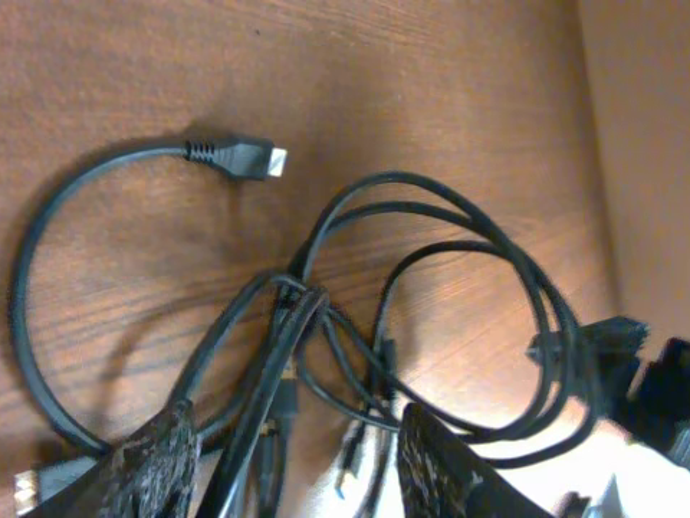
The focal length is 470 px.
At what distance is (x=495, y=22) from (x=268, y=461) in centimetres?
49.2

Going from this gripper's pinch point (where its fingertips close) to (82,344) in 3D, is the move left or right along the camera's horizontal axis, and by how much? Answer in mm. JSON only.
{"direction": "left", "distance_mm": 93}

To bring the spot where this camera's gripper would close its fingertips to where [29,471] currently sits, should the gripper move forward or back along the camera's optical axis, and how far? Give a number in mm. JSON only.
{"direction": "forward", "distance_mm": 60}

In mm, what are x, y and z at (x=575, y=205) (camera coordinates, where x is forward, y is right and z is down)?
(673, 318, -75)

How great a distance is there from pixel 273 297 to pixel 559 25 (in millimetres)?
669

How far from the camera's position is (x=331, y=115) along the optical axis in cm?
29.4

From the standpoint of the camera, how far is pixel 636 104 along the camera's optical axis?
30.30 inches

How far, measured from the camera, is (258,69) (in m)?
0.25

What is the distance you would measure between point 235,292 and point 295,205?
6.5cm

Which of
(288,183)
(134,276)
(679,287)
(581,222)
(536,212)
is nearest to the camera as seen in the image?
(134,276)

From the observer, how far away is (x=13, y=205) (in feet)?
0.52

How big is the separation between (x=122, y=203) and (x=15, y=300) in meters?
0.06

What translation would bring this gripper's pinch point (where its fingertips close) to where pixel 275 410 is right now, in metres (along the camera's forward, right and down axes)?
(0.133, -0.026, 0.041)

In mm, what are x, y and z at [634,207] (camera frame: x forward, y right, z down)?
(796, 470, -83)

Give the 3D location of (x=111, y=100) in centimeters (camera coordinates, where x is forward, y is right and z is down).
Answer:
(18.8, -9.8, -6.7)

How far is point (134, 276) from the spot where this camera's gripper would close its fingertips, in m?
0.13

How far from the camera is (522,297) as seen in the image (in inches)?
19.67

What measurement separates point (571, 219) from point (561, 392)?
416 millimetres

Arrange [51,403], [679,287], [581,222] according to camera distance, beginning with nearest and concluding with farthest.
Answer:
[51,403] → [581,222] → [679,287]

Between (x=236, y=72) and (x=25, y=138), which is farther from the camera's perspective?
(x=236, y=72)

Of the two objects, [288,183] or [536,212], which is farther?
[536,212]

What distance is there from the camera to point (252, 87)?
24.7 centimetres

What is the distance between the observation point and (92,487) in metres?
0.06

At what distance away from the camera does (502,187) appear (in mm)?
485

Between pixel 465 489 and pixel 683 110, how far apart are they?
2.845 feet

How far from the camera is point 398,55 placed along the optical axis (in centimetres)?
36.0

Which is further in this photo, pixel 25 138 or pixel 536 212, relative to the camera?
pixel 536 212
